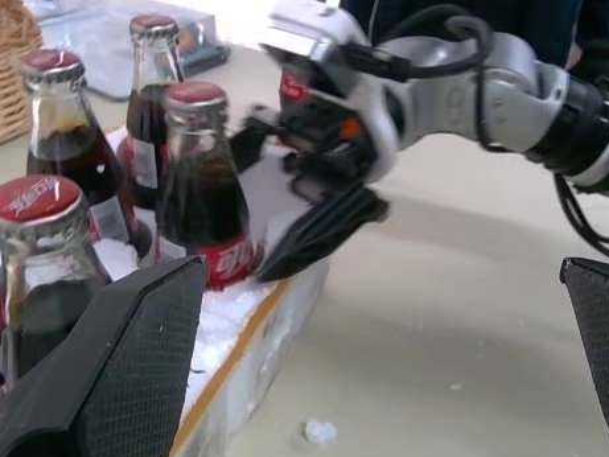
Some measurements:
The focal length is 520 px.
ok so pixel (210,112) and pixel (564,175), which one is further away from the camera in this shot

Pixel (564,175)

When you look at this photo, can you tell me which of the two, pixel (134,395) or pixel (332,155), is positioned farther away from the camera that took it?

Pixel (332,155)

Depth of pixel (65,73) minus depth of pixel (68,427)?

19.5 centimeters

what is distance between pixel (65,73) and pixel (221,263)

11.6 centimeters

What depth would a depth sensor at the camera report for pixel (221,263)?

26.0 centimeters

